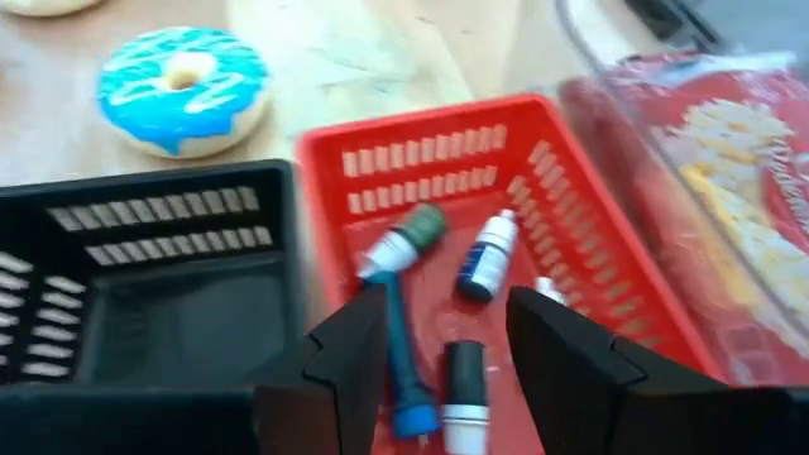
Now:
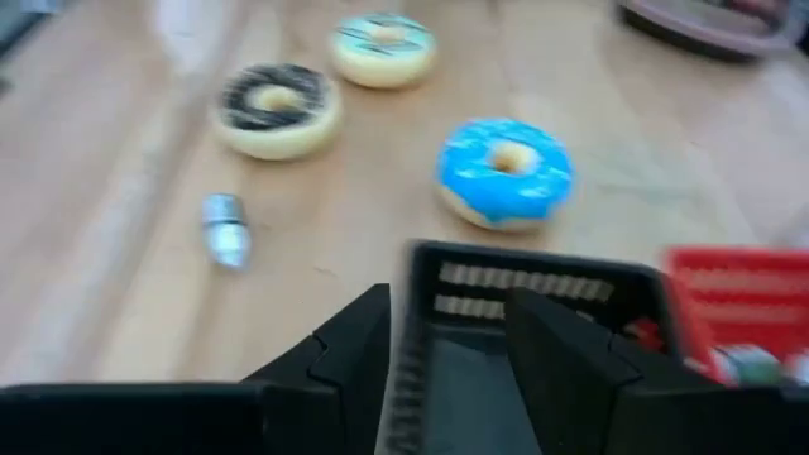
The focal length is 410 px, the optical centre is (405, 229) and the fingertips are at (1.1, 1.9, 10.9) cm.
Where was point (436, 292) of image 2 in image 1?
[84, 245]
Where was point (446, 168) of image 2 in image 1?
[104, 99]
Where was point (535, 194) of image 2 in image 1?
[207, 107]
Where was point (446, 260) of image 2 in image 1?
[53, 207]
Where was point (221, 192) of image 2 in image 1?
out of view
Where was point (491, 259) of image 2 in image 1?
[105, 192]
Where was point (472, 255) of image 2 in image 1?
[79, 193]
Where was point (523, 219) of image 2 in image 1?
[204, 139]
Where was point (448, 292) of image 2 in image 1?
[94, 242]
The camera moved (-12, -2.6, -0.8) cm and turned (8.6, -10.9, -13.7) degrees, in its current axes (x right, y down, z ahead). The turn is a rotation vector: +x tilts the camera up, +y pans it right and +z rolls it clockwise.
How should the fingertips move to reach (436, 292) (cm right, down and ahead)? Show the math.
In image 1: (84, 245)
Lens distortion: small
Without the rotation = (84, 245) rotated by (-8.6, 10.9, 13.7) degrees = (191, 242)
Disparity in x = 191 − 436 = -245 px
Pixels from centre = 191 − 405 = -214 px
Depth = (focal length × move right − pixels from centre × move ahead) ÷ disparity = (410 × (-12) − (-214) × (-0.8)) ÷ (-245) = (-4920 − 171.2) ÷ (-245) = -5091.2 ÷ (-245) = 20.8 cm
Right of the camera = (x − centre x) × depth ÷ focal length = (436 − 405) × 20.8 ÷ 410 = 1.6 cm
Down from the camera = (y − centre y) × depth ÷ focal length = (292 − 229) × 20.8 ÷ 410 = 3.2 cm
Offset = (right, down, depth) − fingertips = (1.6, 3.2, 20.8) − (1.1, 1.9, 10.9) = (0.5, 1.3, 9.9) cm
Would the fingertips close on that exact spot? no
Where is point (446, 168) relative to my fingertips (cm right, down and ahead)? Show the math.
In image 1: (104, 99)
Lens distortion: small
Without the rotation = (104, 99) rotated by (-8.6, 10.9, 13.7) degrees = (245, 124)
Disparity in x = 245 − 446 = -201 px
Pixels from centre = 245 − 405 = -160 px
Depth = (focal length × move right − pixels from centre × move ahead) ÷ disparity = (410 × (-12) − (-160) × (-0.8)) ÷ (-201) = (-4920 − 128) ÷ (-201) = -5048 ÷ (-201) = 25.1 cm
Right of the camera = (x − centre x) × depth ÷ focal length = (446 − 405) × 25.1 ÷ 410 = 2.5 cm
Down from the camera = (y − centre y) × depth ÷ focal length = (168 − 229) × 25.1 ÷ 410 = -3.7 cm
Offset = (right, down, depth) − fingertips = (2.5, -3.7, 25.1) − (1.1, 1.9, 10.9) = (1.4, -5.6, 14.2) cm
Would the fingertips close on that exact spot? no
